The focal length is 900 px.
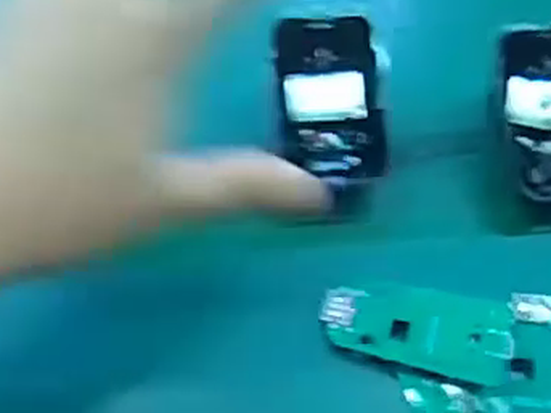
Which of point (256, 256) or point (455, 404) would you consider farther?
point (256, 256)

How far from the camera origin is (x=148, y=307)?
370 mm

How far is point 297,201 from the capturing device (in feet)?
0.969

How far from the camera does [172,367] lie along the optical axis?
1.198 feet

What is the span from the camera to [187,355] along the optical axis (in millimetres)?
367

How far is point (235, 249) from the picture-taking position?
1.255ft

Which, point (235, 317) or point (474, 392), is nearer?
point (474, 392)

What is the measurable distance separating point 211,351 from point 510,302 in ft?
0.409

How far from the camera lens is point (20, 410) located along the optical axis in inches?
13.41

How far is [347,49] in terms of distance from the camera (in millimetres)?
356

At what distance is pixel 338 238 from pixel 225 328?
2.45 inches

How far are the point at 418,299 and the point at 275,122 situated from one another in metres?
0.087

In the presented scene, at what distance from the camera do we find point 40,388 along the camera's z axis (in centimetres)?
34.6

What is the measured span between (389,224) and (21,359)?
16.1 cm

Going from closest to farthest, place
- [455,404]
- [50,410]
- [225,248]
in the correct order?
[455,404]
[50,410]
[225,248]

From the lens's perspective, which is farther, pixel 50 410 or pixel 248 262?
pixel 248 262

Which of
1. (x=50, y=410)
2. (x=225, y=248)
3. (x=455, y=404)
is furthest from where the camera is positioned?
(x=225, y=248)

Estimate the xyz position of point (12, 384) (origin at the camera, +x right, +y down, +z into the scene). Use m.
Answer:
(-0.102, 0.069, 0.342)

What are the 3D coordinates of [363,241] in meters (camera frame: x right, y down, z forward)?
(0.038, 0.015, 0.386)

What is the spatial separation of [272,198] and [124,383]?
0.115m

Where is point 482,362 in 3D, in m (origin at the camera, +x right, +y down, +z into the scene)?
(0.070, 0.053, 0.302)

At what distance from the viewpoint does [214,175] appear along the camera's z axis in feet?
0.940
